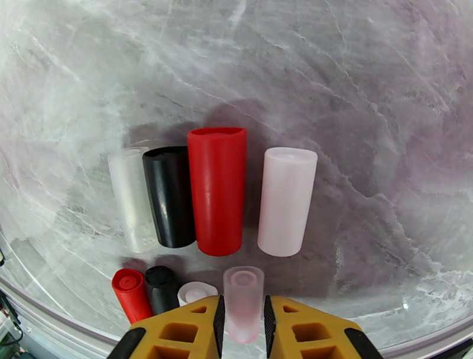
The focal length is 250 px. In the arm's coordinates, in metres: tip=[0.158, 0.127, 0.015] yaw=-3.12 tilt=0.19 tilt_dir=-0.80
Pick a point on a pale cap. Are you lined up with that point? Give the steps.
Pale cap: pixel (242, 284)
Spot straight below the gripper: (249, 302)
Error right in the picture ≈ -0.003 m
Error up in the picture ≈ 0.007 m
Picture right, in the arm's axes = (cos(yaw), sin(yaw)) = (cos(-3.12), sin(-3.12)) = (-1.000, -0.022)
Picture up, in the arm's axes = (-sin(yaw), cos(yaw)) = (0.022, -1.000)
Move = error right × picture right + error up × picture up = -0.003 × (-1.000, -0.022) + 0.007 × (0.022, -1.000) = (0.003, -0.007) m
Target = tip + move = (0.158, 0.127) + (0.003, -0.007) = (0.161, 0.120) m
Length of the move = √(0.003² + (-0.007)²) = 0.008 m
Lined up (within 0.02 m)? 0.008 < 0.02, so yes
